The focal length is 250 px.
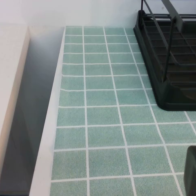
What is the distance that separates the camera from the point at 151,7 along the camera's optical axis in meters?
0.577

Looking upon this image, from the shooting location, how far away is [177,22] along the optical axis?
1.093 feet

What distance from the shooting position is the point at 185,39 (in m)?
0.518

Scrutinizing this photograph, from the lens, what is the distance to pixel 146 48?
1.628ft

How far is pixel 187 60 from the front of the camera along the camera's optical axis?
45.5 cm

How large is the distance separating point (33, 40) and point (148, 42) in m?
0.280

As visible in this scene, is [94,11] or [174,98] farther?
[94,11]

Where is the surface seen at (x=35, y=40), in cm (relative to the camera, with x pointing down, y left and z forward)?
(-13.9, 14.9, 61.2)

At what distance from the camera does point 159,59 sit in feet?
1.415

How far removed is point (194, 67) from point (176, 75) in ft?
0.155

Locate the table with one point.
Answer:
(102, 122)

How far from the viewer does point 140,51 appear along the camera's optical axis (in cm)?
53.7

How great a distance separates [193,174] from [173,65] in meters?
0.350

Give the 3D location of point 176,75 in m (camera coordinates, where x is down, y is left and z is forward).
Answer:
(-0.037, -0.130, 0.407)

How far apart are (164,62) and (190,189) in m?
0.348

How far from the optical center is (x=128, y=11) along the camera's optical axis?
582 mm

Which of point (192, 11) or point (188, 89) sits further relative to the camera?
point (192, 11)

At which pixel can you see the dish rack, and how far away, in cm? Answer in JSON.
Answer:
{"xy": [192, 73], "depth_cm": 41.2}
